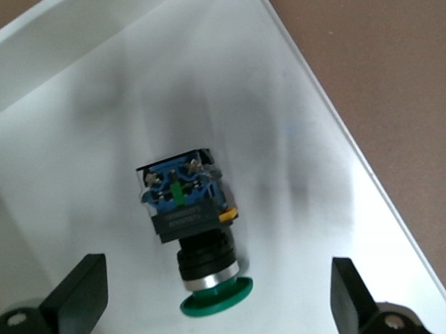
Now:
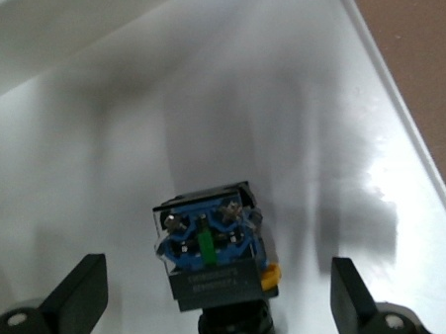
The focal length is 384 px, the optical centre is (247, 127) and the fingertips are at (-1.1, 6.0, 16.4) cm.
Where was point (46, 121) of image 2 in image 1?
[52, 118]
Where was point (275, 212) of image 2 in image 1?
[231, 171]
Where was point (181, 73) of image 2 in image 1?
[151, 73]
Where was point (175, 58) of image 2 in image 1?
[145, 63]
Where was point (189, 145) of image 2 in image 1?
[162, 126]
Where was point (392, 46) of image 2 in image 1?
[327, 41]
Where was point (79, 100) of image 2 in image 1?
[75, 100]
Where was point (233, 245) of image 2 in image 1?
[196, 190]
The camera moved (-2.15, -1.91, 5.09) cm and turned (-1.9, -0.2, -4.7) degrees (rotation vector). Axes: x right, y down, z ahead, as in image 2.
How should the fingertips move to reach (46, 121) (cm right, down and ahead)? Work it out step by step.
Same point in image 1: (52, 118)
Lens distortion: small
Corrected for the turn = (52, 118) rotated by (1.9, 0.2, 4.7) degrees = (55, 89)
Disparity in y = 89 − 121 = -32 px
Pixels from centre = 89 − 127 = -38 px
Depth = (focal length × move down − pixels from centre × move ahead) ÷ disparity = (384 × (-1.91) − (-38) × 5.09) ÷ (-32) = (-733.44 − (-193.42)) ÷ (-32) = -540.02 ÷ (-32) = 16.9 cm
Right of the camera = (x − centre x) × depth ÷ focal length = (46 − 247) × 16.9 ÷ 384 = -8.8 cm
Down from the camera = (y − centre y) × depth ÷ focal length = (121 − 127) × 16.9 ÷ 384 = -0.3 cm
From the fingertips = (right, down, depth) − fingertips = (-8.8, -0.3, 16.9) − (-1.1, 6.0, 16.4) = (-7.7, -6.3, 0.5) cm
Is that point where the fingertips would close? no
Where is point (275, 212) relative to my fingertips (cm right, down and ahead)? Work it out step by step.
Same point in image 1: (231, 171)
Lens distortion: small
Corrected for the turn = (231, 171) rotated by (1.9, 0.2, 4.7) degrees = (229, 157)
Disparity in y = 157 − 212 = -55 px
Pixels from centre = 157 − 127 = 30 px
Depth = (focal length × move down − pixels from centre × move ahead) ÷ disparity = (384 × (-1.91) − 30 × 5.09) ÷ (-55) = (-733.44 − 152.7) ÷ (-55) = -886.14 ÷ (-55) = 16.1 cm
Right of the camera = (x − centre x) × depth ÷ focal length = (275 − 247) × 16.1 ÷ 384 = 1.2 cm
Down from the camera = (y − centre y) × depth ÷ focal length = (212 − 127) × 16.1 ÷ 384 = 3.6 cm
From the fingertips = (right, down, depth) − fingertips = (1.2, 3.6, 16.1) − (-1.1, 6.0, 16.4) = (2.3, -2.4, -0.3) cm
Is that point where the fingertips would close? no
